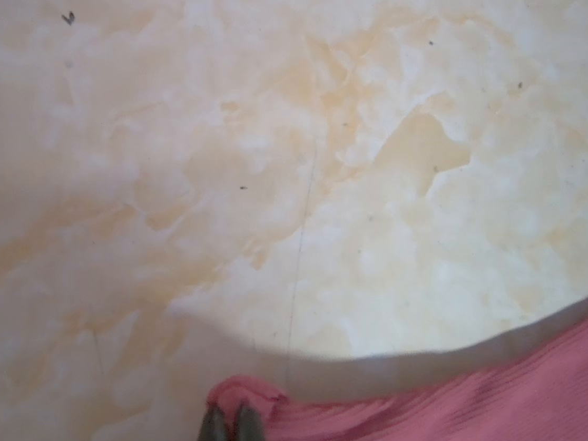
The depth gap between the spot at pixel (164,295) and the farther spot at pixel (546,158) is 63 millimeters.
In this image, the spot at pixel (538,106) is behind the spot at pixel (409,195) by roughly 29 millimeters.
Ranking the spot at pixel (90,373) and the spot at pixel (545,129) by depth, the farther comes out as the spot at pixel (545,129).
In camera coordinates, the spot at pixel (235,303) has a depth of 120 millimeters.
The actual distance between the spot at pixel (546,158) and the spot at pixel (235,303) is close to 147 millimeters.
